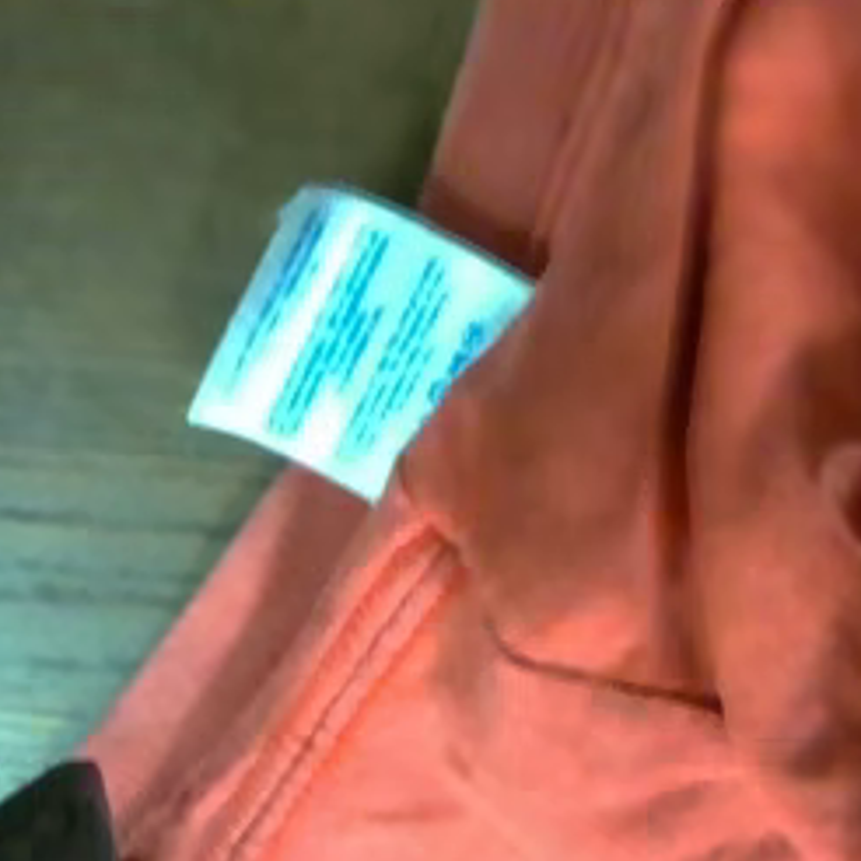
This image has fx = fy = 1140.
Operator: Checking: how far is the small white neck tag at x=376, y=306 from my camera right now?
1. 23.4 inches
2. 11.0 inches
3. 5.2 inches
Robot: 3. 5.2 inches
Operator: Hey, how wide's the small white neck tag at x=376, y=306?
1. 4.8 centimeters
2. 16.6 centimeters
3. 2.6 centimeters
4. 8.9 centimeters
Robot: 3. 2.6 centimeters
